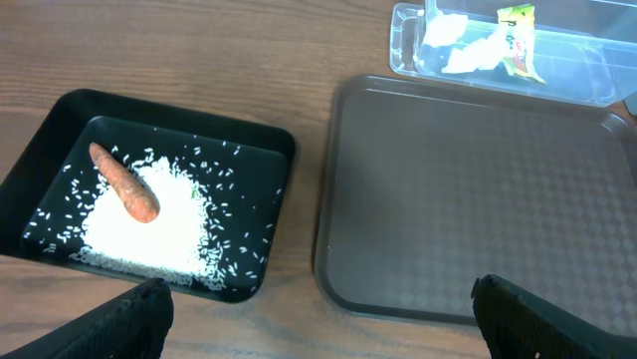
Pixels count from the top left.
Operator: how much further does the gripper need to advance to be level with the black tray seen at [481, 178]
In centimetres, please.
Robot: Something like 28.8 centimetres.
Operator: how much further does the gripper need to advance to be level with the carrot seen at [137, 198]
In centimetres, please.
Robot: Something like 21.2 centimetres.
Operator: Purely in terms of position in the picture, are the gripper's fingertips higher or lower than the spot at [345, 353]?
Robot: In the picture, the gripper's fingertips appear higher than the spot at [345, 353].
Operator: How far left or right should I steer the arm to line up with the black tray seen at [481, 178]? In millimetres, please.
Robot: 197 millimetres right to line up with the black tray seen at [481, 178].
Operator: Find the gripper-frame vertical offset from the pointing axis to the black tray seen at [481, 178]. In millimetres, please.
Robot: The up/down offset of the black tray seen at [481, 178] from the tool axis, in the gripper frame, is 101 millimetres down.
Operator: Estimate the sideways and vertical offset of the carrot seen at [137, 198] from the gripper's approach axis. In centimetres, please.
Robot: The sideways and vertical offset from the gripper's axis to the carrot seen at [137, 198] is 18.5 centimetres left and 8.8 centimetres down.
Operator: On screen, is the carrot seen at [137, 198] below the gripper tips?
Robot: No.
